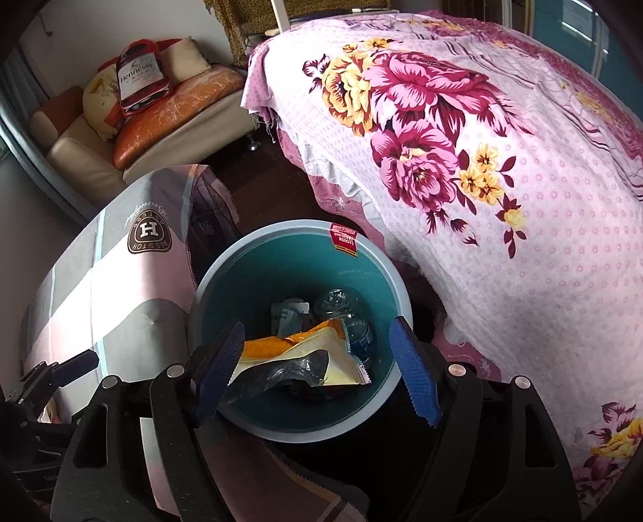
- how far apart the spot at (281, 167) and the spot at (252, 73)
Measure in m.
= 0.632
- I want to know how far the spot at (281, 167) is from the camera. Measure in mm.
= 1015
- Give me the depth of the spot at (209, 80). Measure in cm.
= 77.5
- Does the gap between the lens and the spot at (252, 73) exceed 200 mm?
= yes
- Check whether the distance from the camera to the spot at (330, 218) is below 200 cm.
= yes
